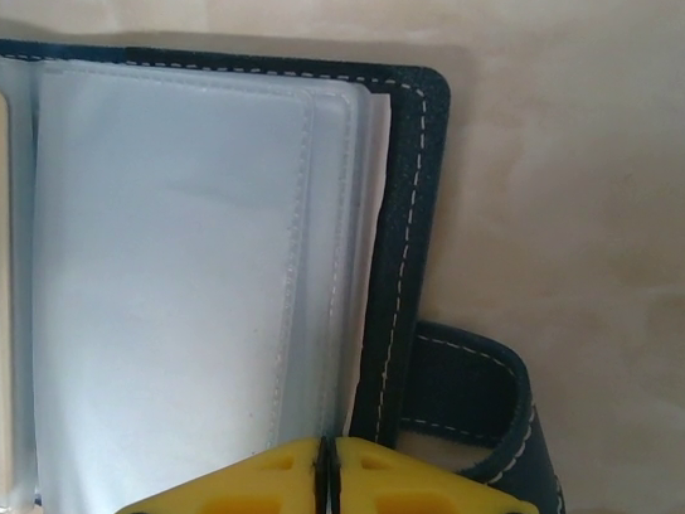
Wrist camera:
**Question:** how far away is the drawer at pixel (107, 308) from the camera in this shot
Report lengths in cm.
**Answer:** Not in view

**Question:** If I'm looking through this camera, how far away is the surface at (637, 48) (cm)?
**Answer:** 7.6

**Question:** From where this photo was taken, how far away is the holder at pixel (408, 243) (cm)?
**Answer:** 8.1

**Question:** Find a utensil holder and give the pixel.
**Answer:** Not found

